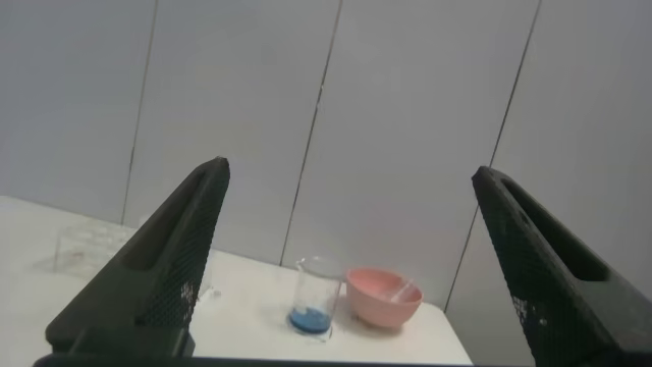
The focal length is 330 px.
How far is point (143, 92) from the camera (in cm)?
75.1
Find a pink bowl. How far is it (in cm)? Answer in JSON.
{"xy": [382, 300], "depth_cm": 56.1}
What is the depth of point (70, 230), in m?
0.704
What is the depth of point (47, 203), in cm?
80.3
